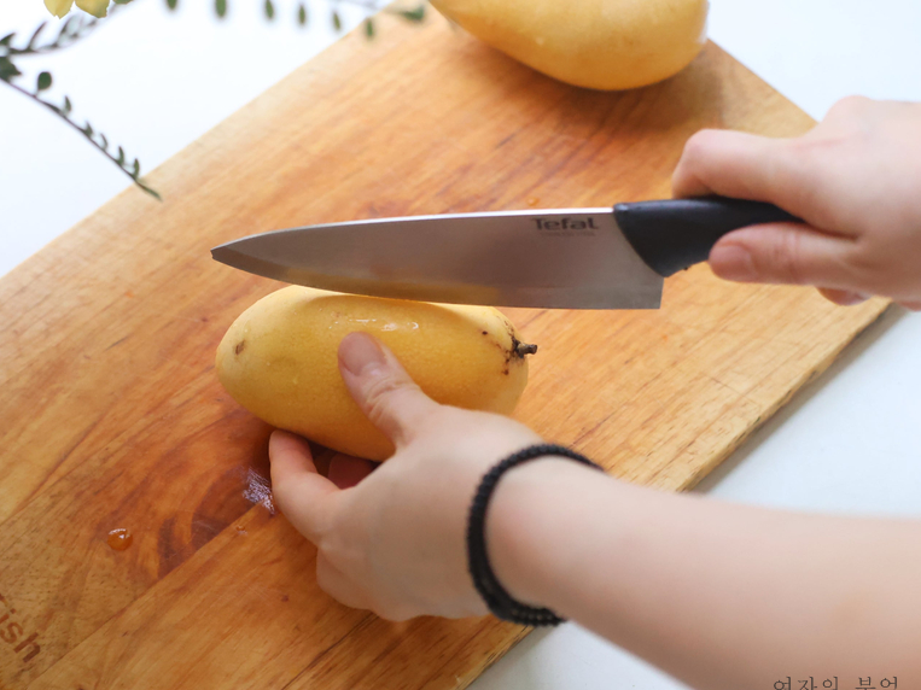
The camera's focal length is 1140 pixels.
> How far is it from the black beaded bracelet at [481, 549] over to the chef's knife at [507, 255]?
0.155 m
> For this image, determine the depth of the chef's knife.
0.519 m
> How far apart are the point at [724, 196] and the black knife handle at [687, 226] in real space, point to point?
0.022 m
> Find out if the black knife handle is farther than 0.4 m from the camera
Yes
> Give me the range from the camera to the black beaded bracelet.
0.421 m
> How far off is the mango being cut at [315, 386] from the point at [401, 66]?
0.264 m
